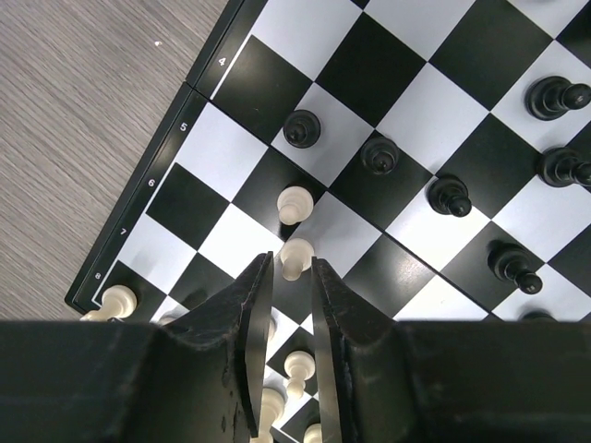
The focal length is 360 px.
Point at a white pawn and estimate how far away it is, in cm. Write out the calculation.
Location: (300, 366)
Edges: (299, 351), (299, 398)
Size in the image = 398 - 351 = 47 px
Physical size ~ 2.3 cm
Depth = focal length * physical size / size in the image = 360 * 2.3 / 47 = 17.6 cm
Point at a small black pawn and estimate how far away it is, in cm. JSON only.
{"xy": [552, 96], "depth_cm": 12.7}
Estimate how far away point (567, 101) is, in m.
0.12
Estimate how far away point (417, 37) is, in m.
0.14
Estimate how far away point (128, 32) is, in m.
0.17
